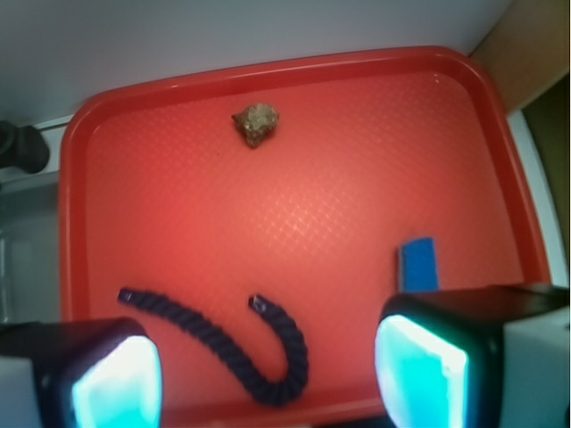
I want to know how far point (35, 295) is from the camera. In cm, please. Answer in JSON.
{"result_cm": 25.5}
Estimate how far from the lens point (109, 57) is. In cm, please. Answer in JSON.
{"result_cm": 24.0}
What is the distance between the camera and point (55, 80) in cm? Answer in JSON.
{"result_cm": 24.9}
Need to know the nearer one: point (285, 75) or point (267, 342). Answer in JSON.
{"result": "point (267, 342)"}
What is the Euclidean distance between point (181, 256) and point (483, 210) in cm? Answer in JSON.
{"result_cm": 27.3}
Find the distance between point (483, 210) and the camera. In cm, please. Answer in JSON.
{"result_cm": 25.6}
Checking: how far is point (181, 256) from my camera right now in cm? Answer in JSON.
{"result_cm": 25.5}
